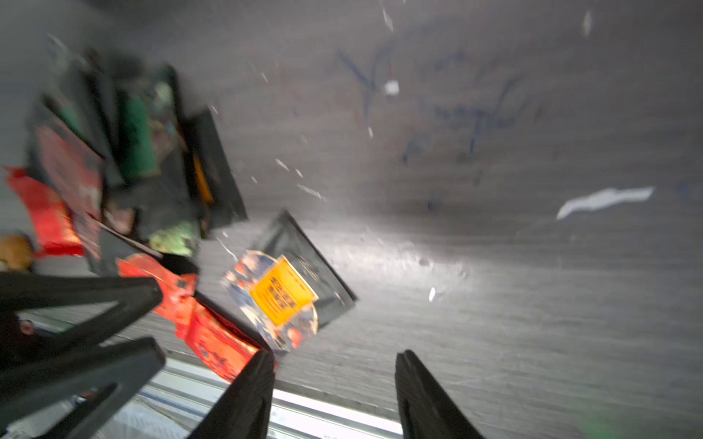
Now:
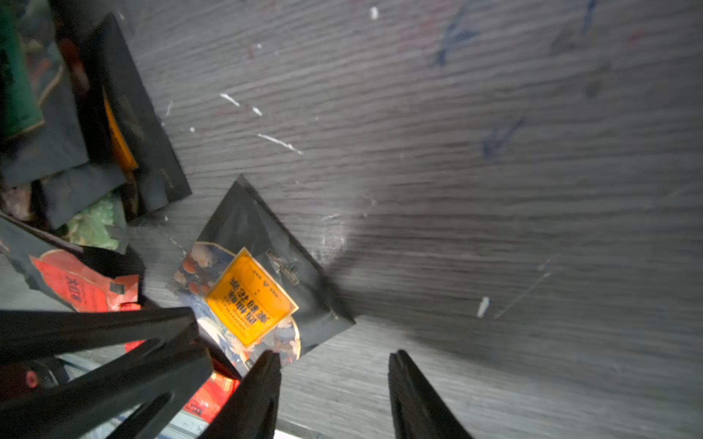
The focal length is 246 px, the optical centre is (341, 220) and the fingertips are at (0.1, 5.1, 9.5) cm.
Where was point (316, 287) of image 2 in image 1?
[331, 283]
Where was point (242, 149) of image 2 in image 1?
[286, 193]
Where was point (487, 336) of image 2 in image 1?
[435, 313]
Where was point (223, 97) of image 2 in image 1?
[277, 162]
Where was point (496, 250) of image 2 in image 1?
[436, 260]
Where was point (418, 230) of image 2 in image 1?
[393, 248]
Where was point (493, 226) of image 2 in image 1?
[434, 247]
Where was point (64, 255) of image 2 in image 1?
[145, 258]
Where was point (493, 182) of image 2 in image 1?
[433, 223]
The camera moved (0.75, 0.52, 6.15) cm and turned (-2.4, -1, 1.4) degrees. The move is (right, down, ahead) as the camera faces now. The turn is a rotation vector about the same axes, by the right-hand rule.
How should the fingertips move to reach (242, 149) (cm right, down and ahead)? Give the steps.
Same point in image 1: (286, 193)
Lens distortion: small
With the camera's turn undone = (286, 193) rotated by (2.4, 1, -1.4) degrees = (289, 184)
Disparity in x = 289 - 242 = 47 px
Pixels from centre = 289 - 341 = -52 px
Depth = (focal length × move right - pixels from centre × move ahead) / disparity = (246 × 0.75 - (-52) × 6.15) / 47 = (184.5 - (-319.8)) / 47 = 504.3 / 47 = 10.7 cm
Right of the camera ≈ -4.3 cm
Down from the camera ≈ -2.9 cm
Offset = (right, down, depth) - fingertips = (-4.3, -2.9, 10.7) - (0.1, 5.1, 9.5) = (-4.4, -8.0, 1.2) cm
Is that point where the fingertips would close? no
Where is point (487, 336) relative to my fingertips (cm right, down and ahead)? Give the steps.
Same point in image 1: (435, 313)
Lens distortion: small
With the camera's turn undone = (435, 313) rotated by (2.4, 1, -1.4) degrees = (441, 300)
Disparity in x = 441 - 487 = -46 px
Pixels from centre = 441 - 341 = 100 px
Depth = (focal length × move right - pixels from centre × move ahead) / disparity = (246 × 0.75 - 100 × 6.15) / (-46) = (184.5 - 615) / (-46) = -430.5 / (-46) = 9.4 cm
Right of the camera ≈ 5.6 cm
Down from the camera ≈ 4.1 cm
Offset = (right, down, depth) - fingertips = (5.6, 4.1, 9.4) - (0.1, 5.1, 9.5) = (5.5, -1.0, -0.1) cm
Is that point where the fingertips would close? no
